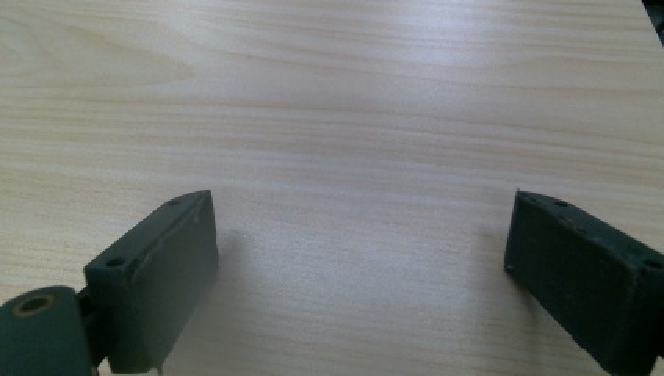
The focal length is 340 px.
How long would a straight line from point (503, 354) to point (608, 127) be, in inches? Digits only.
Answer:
3.7
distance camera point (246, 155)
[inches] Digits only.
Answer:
4.6
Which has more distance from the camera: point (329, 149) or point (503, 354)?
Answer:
point (329, 149)
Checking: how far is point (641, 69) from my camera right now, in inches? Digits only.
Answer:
5.5
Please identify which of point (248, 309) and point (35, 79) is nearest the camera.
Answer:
point (248, 309)
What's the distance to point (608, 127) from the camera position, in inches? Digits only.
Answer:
4.9
